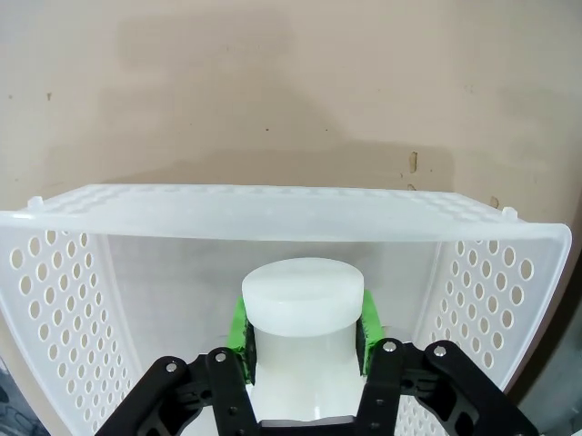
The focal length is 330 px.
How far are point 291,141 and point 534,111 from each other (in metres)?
0.135

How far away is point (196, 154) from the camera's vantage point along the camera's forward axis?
0.138m

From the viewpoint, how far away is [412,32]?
124mm

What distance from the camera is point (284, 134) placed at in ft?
0.452

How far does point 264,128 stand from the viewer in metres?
0.136

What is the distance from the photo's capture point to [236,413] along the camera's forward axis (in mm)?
80

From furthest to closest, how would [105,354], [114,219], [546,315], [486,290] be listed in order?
[546,315] → [105,354] → [486,290] → [114,219]

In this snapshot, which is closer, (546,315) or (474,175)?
(474,175)

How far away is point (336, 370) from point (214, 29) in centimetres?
14.9

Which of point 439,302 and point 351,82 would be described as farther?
point 439,302

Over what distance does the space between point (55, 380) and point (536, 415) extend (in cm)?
43.0

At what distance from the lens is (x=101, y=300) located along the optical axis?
15.2 centimetres

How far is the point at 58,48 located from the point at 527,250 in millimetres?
224

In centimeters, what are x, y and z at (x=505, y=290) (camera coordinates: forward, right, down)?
(11.8, 9.1, 2.9)

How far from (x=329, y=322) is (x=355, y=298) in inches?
0.57

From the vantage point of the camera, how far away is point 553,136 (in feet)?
0.468

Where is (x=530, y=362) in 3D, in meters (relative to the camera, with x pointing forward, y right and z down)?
(0.209, 0.204, 0.119)

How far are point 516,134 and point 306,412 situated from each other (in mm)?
171

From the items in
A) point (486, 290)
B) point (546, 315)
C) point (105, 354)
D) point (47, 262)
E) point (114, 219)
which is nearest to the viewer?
point (114, 219)

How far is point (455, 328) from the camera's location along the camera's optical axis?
0.501 feet

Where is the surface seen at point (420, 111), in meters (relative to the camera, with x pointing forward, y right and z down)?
(0.137, 0.059, -0.051)

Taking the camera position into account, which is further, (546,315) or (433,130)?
(546,315)

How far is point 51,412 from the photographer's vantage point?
0.210 metres
